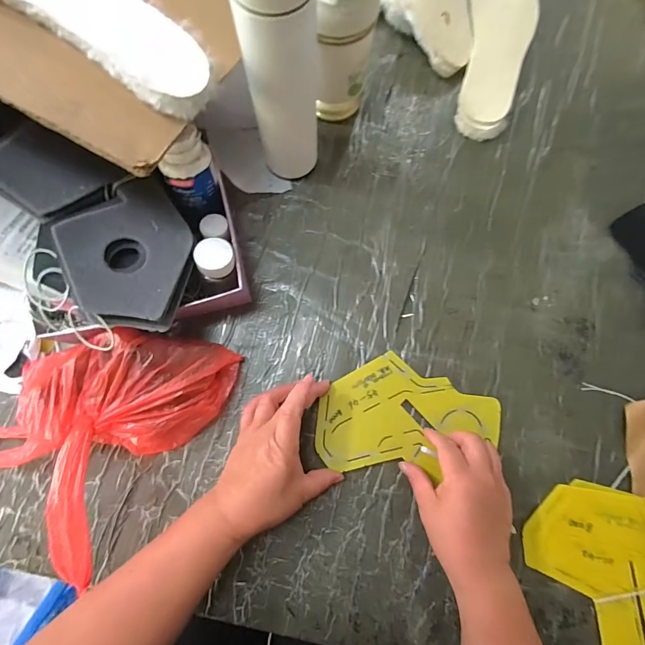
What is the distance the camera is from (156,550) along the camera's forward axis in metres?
0.305

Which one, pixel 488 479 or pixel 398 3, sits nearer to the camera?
pixel 488 479

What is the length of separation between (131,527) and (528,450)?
1.401 ft

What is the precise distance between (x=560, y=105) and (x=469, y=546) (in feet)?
1.737

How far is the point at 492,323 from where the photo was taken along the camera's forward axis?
0.416 metres

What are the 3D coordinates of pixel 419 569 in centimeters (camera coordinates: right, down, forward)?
(10.1, 25.5, 36.7)

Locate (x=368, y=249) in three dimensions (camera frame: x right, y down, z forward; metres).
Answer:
(0.057, -0.088, 0.432)

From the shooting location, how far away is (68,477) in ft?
1.008

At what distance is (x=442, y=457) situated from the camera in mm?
341

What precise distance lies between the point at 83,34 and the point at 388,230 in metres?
0.320

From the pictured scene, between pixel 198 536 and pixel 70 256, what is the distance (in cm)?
26.8

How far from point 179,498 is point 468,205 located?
1.539 feet

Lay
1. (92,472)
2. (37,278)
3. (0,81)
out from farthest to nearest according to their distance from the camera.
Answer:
(92,472), (37,278), (0,81)

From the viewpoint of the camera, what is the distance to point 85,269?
12.81 inches

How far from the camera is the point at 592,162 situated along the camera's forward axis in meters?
0.442

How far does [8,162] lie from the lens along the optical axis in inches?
12.64

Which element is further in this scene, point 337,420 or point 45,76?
point 337,420

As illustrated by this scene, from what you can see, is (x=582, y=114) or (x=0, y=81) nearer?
(x=0, y=81)

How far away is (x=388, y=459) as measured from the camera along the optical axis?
1.260 feet

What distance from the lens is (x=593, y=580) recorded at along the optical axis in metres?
0.360

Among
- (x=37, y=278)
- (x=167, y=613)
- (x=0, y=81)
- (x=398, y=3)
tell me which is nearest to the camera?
(x=0, y=81)

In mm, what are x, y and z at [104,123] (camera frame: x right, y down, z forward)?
(-159, -146, 268)

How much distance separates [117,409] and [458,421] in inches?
13.65
